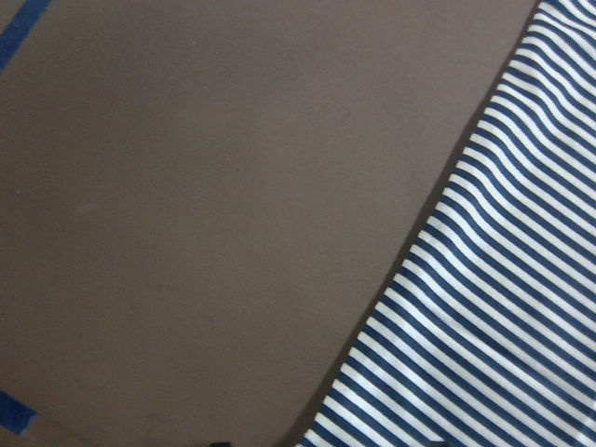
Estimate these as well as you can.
From the viewpoint of this photo, the spot at column 49, row 59 is 180 mm away.
The spot at column 345, row 164 is at a depth of 173 mm.
The 3D distance between the spot at column 536, row 122 and the spot at column 324, row 114 comes to 86 mm.
The direct distance between the spot at column 113, row 320 and the spot at column 294, row 250 works out to 73 mm.
Taking depth into account, the spot at column 345, row 164 and the spot at column 475, row 285 are 68 mm apart.
Along the camera's viewing axis, the spot at column 113, row 320 is 163 mm out.
